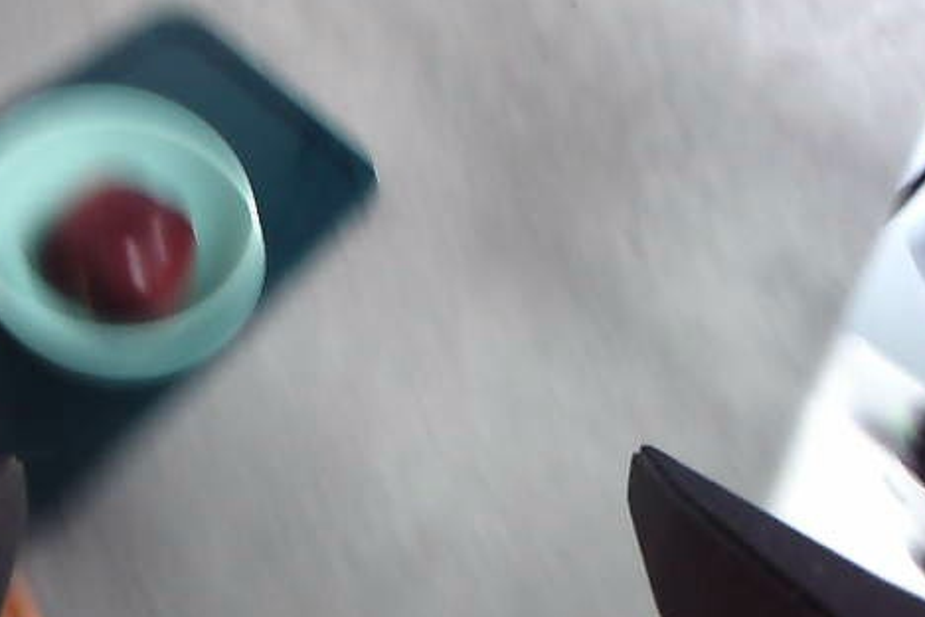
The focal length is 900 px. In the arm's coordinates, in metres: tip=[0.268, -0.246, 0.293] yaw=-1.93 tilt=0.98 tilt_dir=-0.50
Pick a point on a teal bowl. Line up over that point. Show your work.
Teal bowl: pixel (68, 141)
Where the gripper would land: below the picture
Offset right in the picture ≈ -0.082 m
Offset up in the picture ≈ 0.237 m
Picture right, in the arm's axes = (cos(yaw), sin(yaw)) = (cos(-1.93), sin(-1.93)) = (-0.352, -0.936)
Picture up, in the arm's axes = (-sin(yaw), cos(yaw)) = (0.936, -0.352)
Move = offset right * picture right + offset up * picture up = -0.082 * (-0.352, -0.936) + 0.237 * (0.936, -0.352) = (0.251, -0.007) m
New position = tip + move = (0.268, -0.246) + (0.251, -0.007) = (0.519, -0.253) m
Length of the move = sqrt(0.251^2 + (-0.007)^2) = 0.251 m
Lined up before the move (within 0.02 m)? 0.251 >= 0.02, so no
